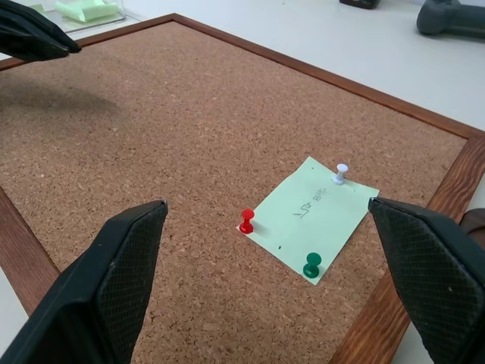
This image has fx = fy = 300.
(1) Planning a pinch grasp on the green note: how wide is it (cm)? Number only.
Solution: 4.9
